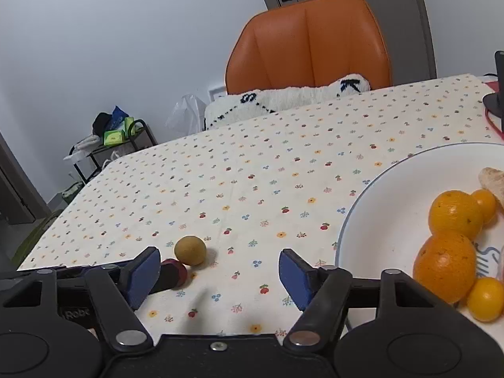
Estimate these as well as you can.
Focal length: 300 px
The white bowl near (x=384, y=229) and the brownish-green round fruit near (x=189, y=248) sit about 0.151 m from each other.
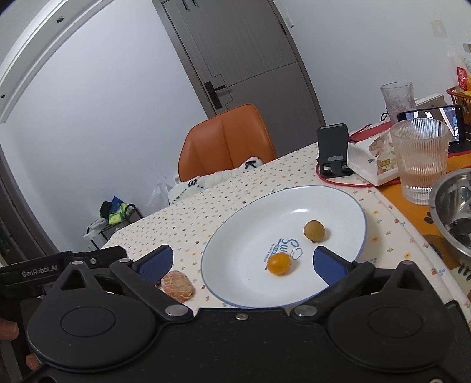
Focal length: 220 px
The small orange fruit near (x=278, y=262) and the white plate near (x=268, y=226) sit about 0.092 m from each other.
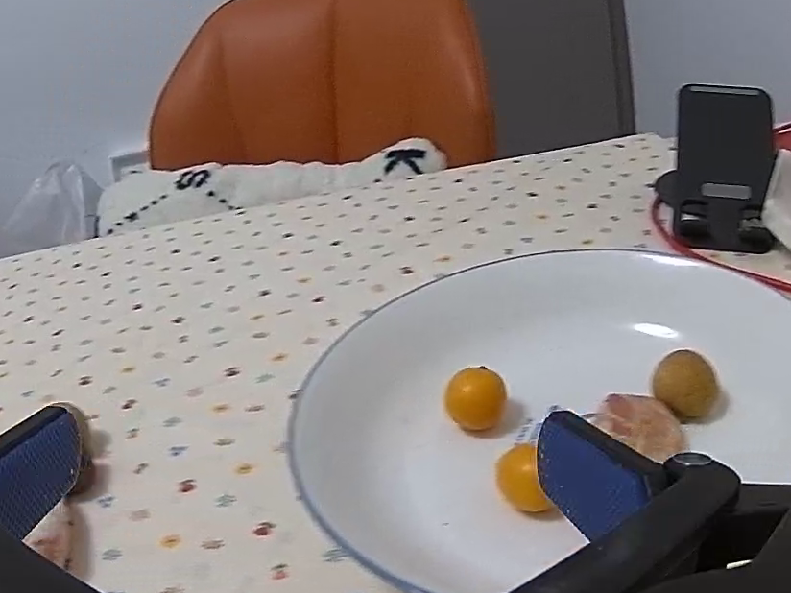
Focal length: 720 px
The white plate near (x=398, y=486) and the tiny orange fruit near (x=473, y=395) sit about 0.045 m from each other.
